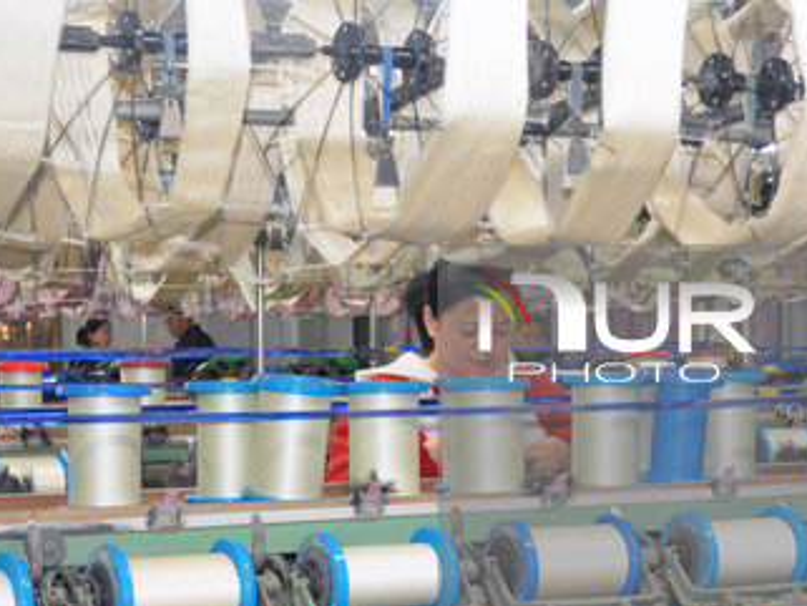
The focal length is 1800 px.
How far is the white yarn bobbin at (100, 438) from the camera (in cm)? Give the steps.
Endpoints: (106, 383), (106, 508)
Physical size ≈ 25.4 cm
Size in pixels = 508 − 383 = 125 px
Depth = focal length × physical size / size in pixels = 1800 × 25.4 / 125 = 365.8 cm
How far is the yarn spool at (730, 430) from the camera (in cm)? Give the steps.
Endpoints: (741, 370), (734, 477)
Physical size ≈ 21.6 cm
Size in pixels = √((741 − 734)² + (477 − 370)²) = 107 px
Depth = focal length × physical size / size in pixels = 1800 × 21.6 / 107 = 363.4 cm
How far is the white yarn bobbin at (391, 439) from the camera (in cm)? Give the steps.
Endpoints: (398, 381), (398, 496)
Physical size ≈ 24.0 cm
Size in pixels = 496 − 381 = 115 px
Depth = focal length × physical size / size in pixels = 1800 × 24.0 / 115 = 375.7 cm
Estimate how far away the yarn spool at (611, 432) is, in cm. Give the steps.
Endpoints: (608, 380), (609, 487)
Physical size ≈ 20.6 cm
Size in pixels = √((609 − 608)² + (487 − 380)²) = 107 px
Depth = focal length × physical size / size in pixels = 1800 × 20.6 / 107 = 346.5 cm
